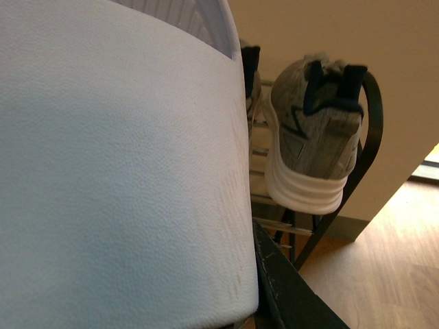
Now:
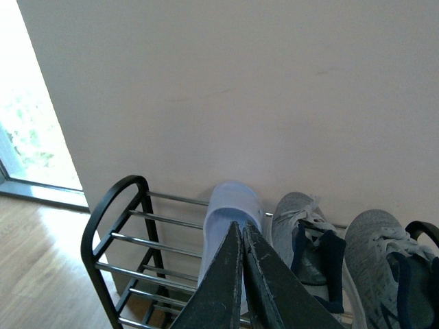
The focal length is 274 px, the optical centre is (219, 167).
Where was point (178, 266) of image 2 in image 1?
hidden
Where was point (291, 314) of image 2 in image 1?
on the gripper
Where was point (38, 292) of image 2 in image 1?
out of view
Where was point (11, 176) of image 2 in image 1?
out of view
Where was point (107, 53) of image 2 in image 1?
out of view
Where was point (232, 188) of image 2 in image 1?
hidden
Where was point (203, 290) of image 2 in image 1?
on the gripper
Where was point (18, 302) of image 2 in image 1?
out of view
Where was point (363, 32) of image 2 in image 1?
out of view
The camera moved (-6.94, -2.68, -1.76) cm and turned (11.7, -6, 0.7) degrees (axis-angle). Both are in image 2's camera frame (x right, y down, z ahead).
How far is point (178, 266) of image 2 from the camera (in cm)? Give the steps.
Same point in image 1: hidden, so can't triangulate
Depth by eye ≈ 71.5 cm
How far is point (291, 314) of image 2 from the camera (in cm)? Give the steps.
Same point in image 1: it moves with the camera, so can't triangulate
Depth by eye ≈ 5.9 cm
